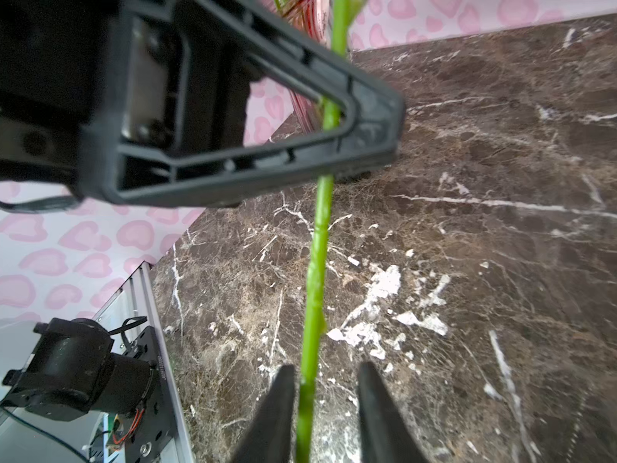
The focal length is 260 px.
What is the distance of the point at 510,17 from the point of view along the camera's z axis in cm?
41.3

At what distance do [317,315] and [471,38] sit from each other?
56.5 cm

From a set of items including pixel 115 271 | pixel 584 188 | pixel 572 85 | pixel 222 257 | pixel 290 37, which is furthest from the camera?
pixel 115 271

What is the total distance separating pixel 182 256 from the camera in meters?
0.556

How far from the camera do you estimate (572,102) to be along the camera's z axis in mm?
276

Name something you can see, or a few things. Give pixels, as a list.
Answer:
- stem (316, 261)

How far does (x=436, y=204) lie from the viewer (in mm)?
301

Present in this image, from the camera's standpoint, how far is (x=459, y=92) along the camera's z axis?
38.2 centimetres

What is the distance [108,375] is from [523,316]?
454 millimetres

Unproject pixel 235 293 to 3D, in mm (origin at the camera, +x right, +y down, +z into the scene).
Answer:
(-111, 89, 406)

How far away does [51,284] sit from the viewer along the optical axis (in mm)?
556

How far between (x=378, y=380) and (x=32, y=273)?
0.723 meters

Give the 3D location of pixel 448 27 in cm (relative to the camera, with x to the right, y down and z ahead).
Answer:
(27.4, -37.1, 49.1)

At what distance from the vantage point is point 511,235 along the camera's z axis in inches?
9.38

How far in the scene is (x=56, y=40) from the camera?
6.2 cm

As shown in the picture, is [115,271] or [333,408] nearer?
[333,408]

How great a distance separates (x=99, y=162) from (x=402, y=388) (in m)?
0.250

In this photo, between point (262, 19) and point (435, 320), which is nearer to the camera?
point (262, 19)
